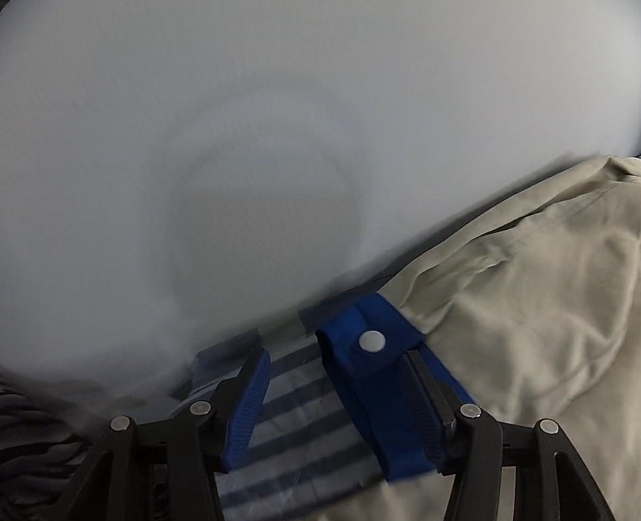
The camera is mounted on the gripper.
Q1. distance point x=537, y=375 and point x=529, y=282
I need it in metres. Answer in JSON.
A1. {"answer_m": 0.063}

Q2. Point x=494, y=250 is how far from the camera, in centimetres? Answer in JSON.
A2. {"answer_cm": 16.7}

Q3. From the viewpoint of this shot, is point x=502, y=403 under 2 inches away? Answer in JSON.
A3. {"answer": false}

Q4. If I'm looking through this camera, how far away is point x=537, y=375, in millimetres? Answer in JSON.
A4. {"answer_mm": 112}

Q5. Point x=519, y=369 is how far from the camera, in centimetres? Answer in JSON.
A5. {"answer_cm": 11.6}

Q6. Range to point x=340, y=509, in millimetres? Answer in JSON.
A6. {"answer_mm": 96}

